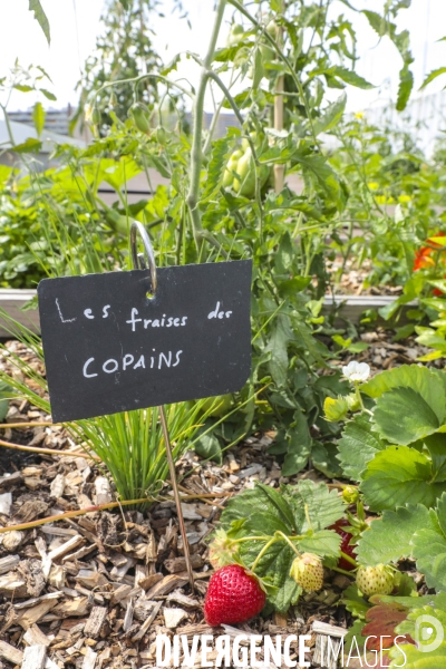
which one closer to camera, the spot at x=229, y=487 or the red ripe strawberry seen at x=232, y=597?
Should be the red ripe strawberry seen at x=232, y=597.
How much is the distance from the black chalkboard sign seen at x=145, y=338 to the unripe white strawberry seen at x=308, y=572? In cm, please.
Close to 16.1 cm.
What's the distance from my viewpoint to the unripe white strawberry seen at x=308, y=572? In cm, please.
About 51.8 cm from the camera.
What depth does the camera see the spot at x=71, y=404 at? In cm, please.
That's 50.0 cm.
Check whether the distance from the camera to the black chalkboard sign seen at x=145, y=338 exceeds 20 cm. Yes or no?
Yes
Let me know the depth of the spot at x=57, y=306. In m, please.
Roughly 0.481 m from the viewpoint.
